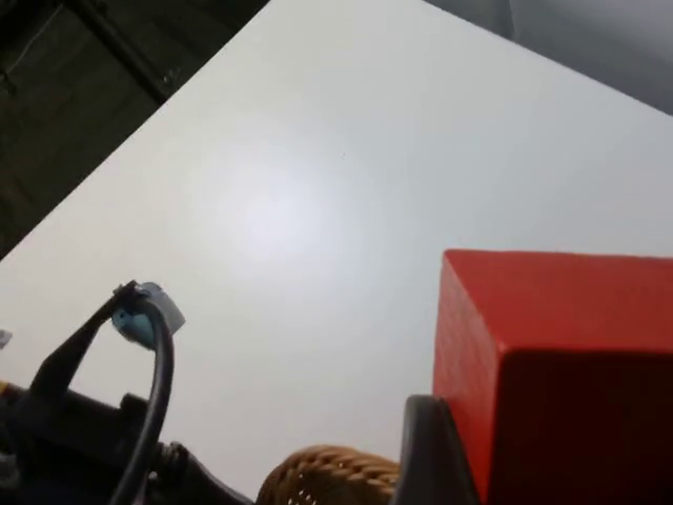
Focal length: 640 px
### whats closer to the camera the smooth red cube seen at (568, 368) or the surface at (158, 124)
The smooth red cube seen at (568, 368)

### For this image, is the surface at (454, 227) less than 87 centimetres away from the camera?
Yes

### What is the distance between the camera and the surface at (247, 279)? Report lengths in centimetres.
Roughly 56.7 centimetres

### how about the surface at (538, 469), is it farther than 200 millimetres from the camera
No

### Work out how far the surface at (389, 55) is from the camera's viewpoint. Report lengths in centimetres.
Roughly 62.1 centimetres

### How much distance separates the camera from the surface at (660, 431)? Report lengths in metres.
Roughly 0.081 metres

